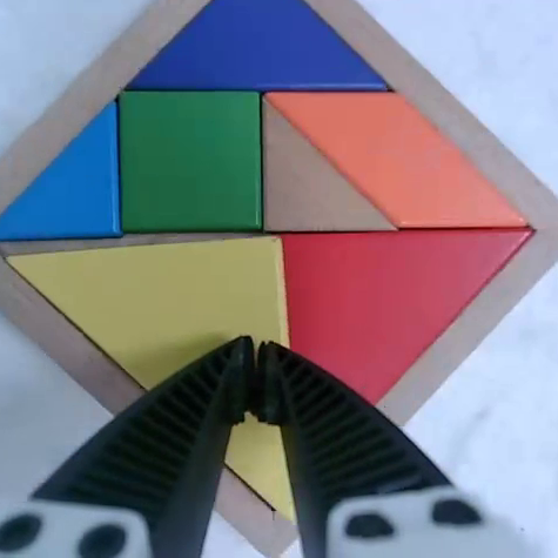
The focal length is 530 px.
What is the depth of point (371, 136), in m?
0.14
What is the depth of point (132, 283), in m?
0.14
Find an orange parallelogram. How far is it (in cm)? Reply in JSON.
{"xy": [395, 159], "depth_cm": 13.8}
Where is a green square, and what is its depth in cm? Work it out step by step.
Pixel: (190, 159)
Edge pixels: (120, 161), (261, 161)
Size in pixels = 261 - 120 = 141 px
Actual size ≈ 3.6 cm
Distance = focal length · actual size / size in pixels = 530 · 3.6 / 141 = 13.5 cm
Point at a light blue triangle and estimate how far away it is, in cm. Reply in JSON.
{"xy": [72, 195], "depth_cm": 13.3}
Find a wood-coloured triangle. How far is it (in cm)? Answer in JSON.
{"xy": [307, 195], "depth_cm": 13.7}
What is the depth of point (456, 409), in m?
0.14
